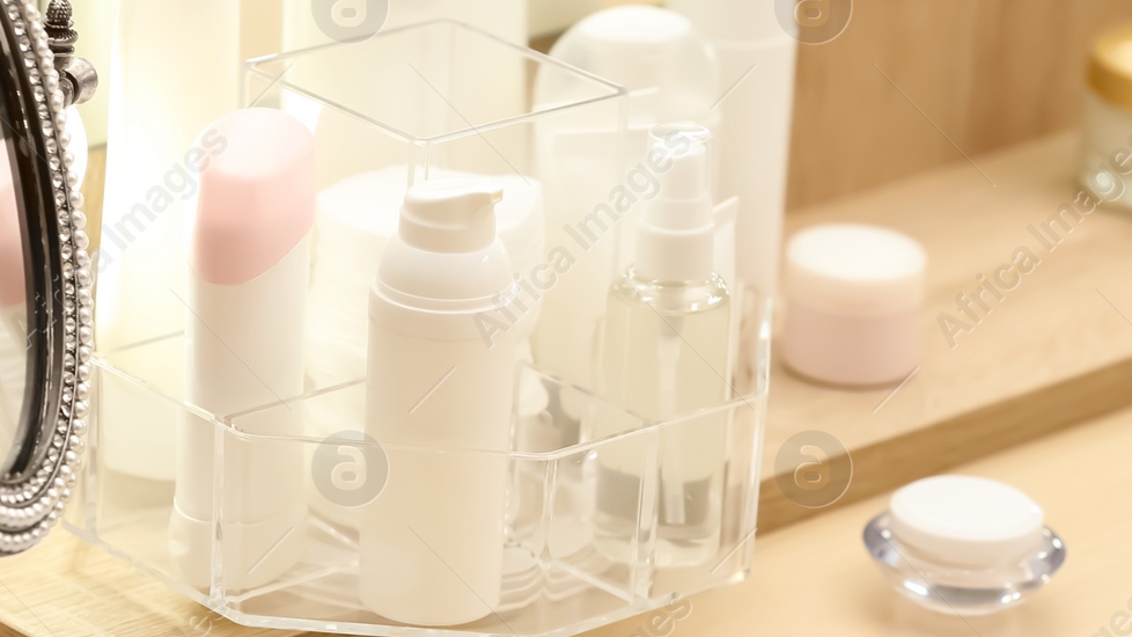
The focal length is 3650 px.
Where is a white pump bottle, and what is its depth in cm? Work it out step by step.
Location: (436, 410)
Edge pixels: (429, 624), (451, 176)
Apparent size = sqrt((451 - 429)**2 + (624 - 176)**2) = 449 px
Real size ~ 12.7 cm
Depth = focal length * real size / apparent size = 3650 * 12.7 / 449 = 103.2 cm
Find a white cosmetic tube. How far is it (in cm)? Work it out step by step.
Location: (245, 354)
Edge pixels: (230, 592), (261, 110)
Apparent size = sqrt((261 - 230)**2 + (592 - 110)**2) = 483 px
Real size ~ 13.9 cm
Depth = focal length * real size / apparent size = 3650 * 13.9 / 483 = 105.0 cm
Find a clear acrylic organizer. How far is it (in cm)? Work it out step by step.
Location: (563, 426)
Edge pixels: (335, 627), (579, 71)
Apparent size = sqrt((579 - 335)**2 + (627 - 71)**2) = 607 px
Real size ~ 18.2 cm
Depth = focal length * real size / apparent size = 3650 * 18.2 / 607 = 109.4 cm
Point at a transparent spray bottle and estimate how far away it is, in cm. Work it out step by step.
Location: (670, 367)
Edge pixels: (662, 568), (681, 123)
Apparent size = sqrt((681 - 662)**2 + (568 - 123)**2) = 445 px
Real size ~ 13.4 cm
Depth = focal length * real size / apparent size = 3650 * 13.4 / 445 = 109.9 cm
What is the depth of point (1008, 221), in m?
1.398
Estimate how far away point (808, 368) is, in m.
1.260
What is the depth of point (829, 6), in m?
1.360
